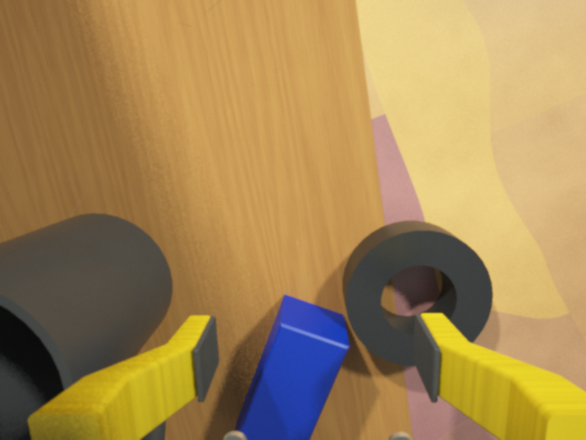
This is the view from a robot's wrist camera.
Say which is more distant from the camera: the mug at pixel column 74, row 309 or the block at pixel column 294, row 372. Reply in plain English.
Between the mug at pixel column 74, row 309 and the block at pixel column 294, row 372, the one lying at greater depth is the block.
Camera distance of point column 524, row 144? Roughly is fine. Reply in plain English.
The camera sees point column 524, row 144 at a depth of 18cm.
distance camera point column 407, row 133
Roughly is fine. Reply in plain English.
Point column 407, row 133 has a depth from the camera of 18cm.
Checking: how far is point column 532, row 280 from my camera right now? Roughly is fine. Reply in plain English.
Seen from the camera, point column 532, row 280 lies at a depth of 19cm.
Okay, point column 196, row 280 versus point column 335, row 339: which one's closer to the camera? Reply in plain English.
In this photo, of point column 196, row 280 and point column 335, row 339, the one closer to the camera is point column 335, row 339.
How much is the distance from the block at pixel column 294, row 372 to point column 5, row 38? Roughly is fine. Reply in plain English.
Measured point to point, the block at pixel column 294, row 372 and point column 5, row 38 are 19cm apart.
